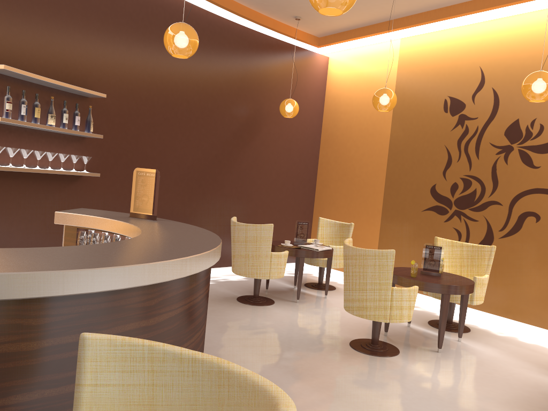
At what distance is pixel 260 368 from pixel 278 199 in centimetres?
444

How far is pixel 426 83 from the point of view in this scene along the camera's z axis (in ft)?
22.6

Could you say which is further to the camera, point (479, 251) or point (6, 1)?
point (479, 251)

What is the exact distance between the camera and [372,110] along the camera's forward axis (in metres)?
7.65

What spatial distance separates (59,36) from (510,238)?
566cm

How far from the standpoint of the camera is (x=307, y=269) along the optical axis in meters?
8.47

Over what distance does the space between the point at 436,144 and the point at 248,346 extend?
4123 millimetres

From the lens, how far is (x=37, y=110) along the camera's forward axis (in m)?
4.53

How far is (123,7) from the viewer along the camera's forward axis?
558 centimetres

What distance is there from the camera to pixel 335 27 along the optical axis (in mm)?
7451

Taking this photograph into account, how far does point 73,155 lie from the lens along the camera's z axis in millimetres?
5005

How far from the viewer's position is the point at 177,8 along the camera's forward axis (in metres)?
6.27

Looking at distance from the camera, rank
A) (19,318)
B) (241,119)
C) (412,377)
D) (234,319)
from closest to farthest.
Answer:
(19,318) → (412,377) → (234,319) → (241,119)

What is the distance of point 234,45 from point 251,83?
0.63m

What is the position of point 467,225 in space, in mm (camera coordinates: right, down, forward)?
(2583, 267, 6319)

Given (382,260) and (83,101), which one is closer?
(382,260)

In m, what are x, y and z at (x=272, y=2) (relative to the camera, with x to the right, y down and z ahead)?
(-0.03, -2.85, 6.68)

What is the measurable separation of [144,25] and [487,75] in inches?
175

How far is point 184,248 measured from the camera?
2.62 m

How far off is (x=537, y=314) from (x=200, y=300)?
183 inches

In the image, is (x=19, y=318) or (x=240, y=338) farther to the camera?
(x=240, y=338)

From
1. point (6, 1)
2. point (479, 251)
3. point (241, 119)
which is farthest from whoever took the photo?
point (241, 119)

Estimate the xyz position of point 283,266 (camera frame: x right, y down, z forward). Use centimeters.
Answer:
(12, 74, 575)
